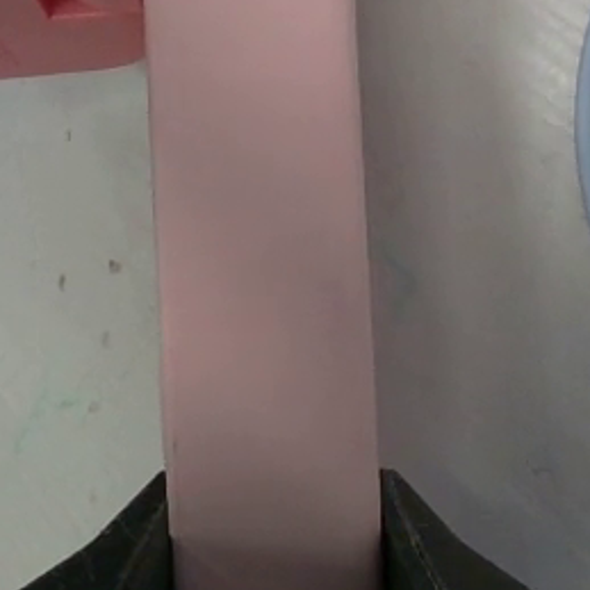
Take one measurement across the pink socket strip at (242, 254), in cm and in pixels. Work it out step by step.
Actual size ≈ 2.6 cm
Endpoints: (160, 259), (365, 249)
Size in pixels = √((365 - 160)² + (259 - 249)²) = 205 px
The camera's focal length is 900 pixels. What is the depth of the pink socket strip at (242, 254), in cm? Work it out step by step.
Depth = focal length × actual size / size in pixels = 900 × 2.6 / 205 = 11.4 cm
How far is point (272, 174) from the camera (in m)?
0.11
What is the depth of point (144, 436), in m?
0.20
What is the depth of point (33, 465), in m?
0.21
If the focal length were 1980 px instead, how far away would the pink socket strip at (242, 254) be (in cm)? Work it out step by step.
Depth = focal length × actual size / size in pixels = 1980 × 2.6 / 205 = 25.1 cm
